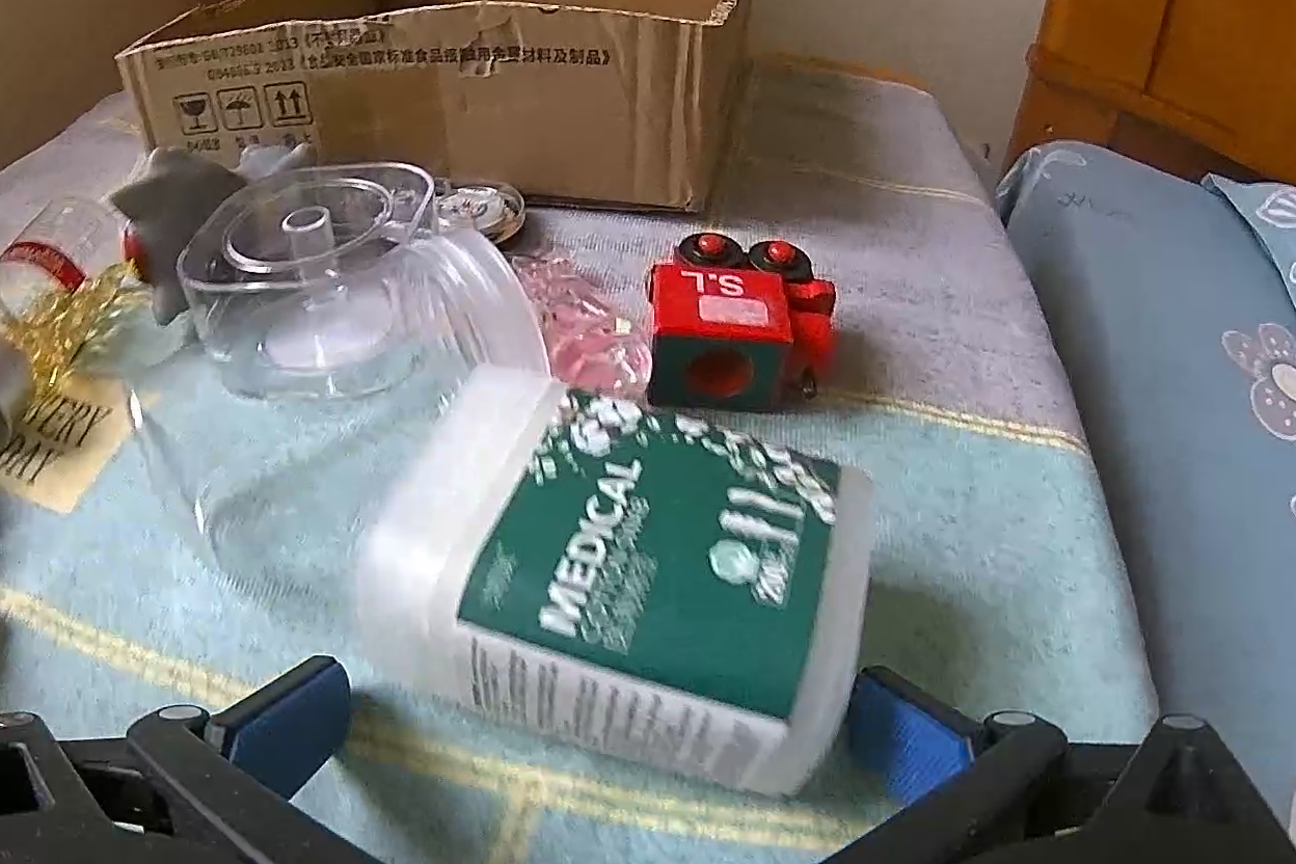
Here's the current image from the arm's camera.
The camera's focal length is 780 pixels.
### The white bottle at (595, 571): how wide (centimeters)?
About 8.2 cm

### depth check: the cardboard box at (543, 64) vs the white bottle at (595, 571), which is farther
The cardboard box

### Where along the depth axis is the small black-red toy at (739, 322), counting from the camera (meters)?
About 0.191 m

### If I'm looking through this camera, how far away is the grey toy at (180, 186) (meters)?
About 0.210 m

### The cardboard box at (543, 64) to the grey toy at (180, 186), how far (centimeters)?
About 12.8 cm

